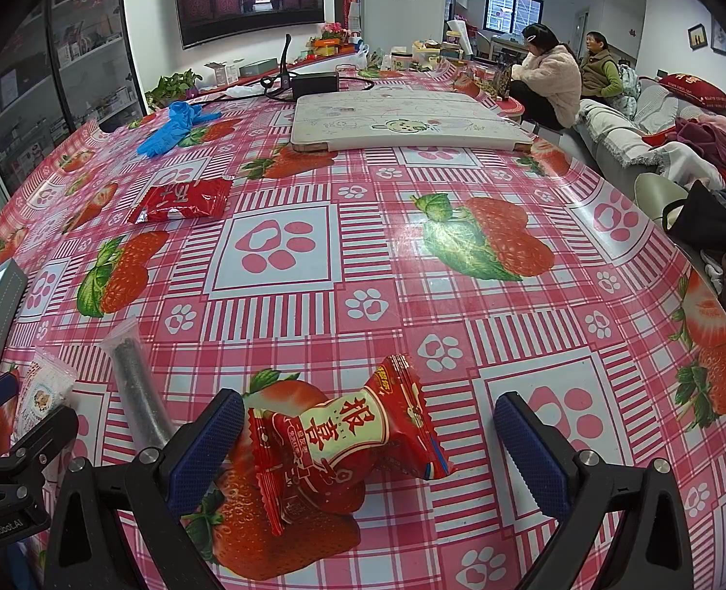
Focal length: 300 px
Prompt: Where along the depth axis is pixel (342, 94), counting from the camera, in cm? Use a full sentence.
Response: The camera is separated from pixel (342, 94) by 34 cm.

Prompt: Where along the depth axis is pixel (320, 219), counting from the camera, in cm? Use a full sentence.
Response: The camera is separated from pixel (320, 219) by 18 cm.

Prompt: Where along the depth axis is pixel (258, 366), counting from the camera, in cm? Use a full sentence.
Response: The camera is separated from pixel (258, 366) by 12 cm.

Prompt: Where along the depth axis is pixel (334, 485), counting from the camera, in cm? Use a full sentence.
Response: The camera is separated from pixel (334, 485) by 8 cm.

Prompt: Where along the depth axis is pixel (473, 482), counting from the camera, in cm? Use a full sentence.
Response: The camera is separated from pixel (473, 482) by 9 cm.

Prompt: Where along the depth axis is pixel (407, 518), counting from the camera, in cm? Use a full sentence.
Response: The camera is separated from pixel (407, 518) by 8 cm.

